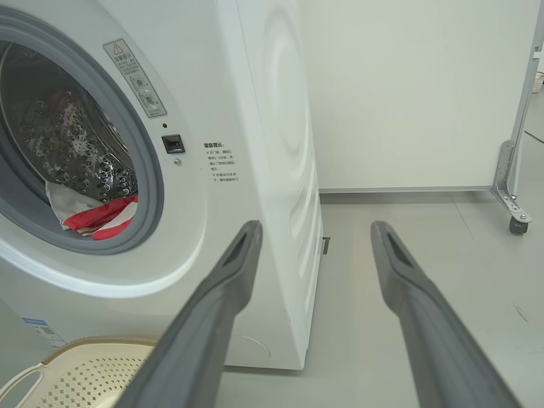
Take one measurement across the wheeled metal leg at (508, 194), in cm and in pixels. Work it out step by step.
Actual span ≈ 26.1 cm
Edges: (499, 152), (517, 233)
Span in the image = √((517 - 499)² + (233 - 152)²) = 83 px
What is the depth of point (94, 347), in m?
0.499
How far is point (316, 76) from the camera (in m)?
0.814
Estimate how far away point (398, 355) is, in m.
0.565
